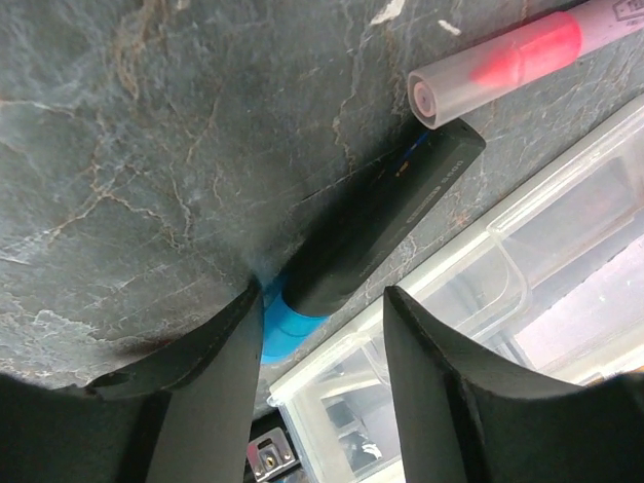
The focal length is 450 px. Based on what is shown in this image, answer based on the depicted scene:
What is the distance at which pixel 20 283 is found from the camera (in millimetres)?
97

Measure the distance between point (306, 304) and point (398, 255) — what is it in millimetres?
58

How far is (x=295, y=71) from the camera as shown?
0.276ft

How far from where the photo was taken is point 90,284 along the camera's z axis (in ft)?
0.354

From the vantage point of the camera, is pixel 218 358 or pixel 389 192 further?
pixel 389 192

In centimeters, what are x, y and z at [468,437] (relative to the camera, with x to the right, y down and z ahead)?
(2.0, 2.7, 6.0)

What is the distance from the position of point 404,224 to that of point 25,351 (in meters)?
0.108

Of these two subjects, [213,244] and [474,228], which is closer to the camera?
[213,244]

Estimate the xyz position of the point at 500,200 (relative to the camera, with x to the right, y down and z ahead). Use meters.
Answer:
(0.076, -0.017, 0.187)

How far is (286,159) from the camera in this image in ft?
0.339

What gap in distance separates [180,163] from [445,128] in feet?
0.206

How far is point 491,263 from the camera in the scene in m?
0.189

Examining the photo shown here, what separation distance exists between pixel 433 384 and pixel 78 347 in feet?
0.341

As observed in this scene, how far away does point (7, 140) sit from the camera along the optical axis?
0.070 m

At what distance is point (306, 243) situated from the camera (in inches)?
5.49

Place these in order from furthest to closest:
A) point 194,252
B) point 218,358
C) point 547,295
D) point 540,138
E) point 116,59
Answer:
point 547,295 > point 540,138 > point 194,252 > point 218,358 > point 116,59

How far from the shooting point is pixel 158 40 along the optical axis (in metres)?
0.068

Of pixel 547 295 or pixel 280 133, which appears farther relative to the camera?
pixel 547 295

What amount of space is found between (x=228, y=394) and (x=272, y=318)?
0.175 ft

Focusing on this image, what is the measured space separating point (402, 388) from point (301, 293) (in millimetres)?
44

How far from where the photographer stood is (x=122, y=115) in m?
0.075

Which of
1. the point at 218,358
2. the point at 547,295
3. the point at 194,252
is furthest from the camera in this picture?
the point at 547,295

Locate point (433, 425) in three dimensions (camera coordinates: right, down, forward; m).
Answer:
(0.020, 0.033, 0.079)
